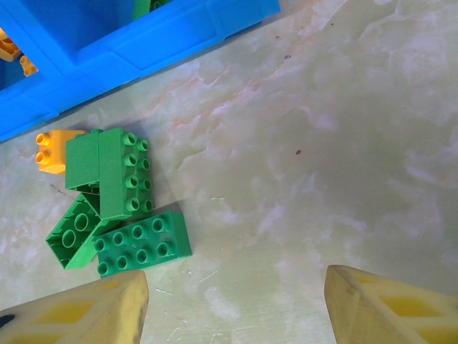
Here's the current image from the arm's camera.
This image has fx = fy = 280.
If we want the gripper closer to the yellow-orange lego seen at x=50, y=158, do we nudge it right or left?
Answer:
left
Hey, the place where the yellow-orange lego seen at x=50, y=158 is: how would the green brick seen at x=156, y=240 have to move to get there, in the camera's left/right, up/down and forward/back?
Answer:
left 9.3 cm, up 5.7 cm, forward 3.3 cm
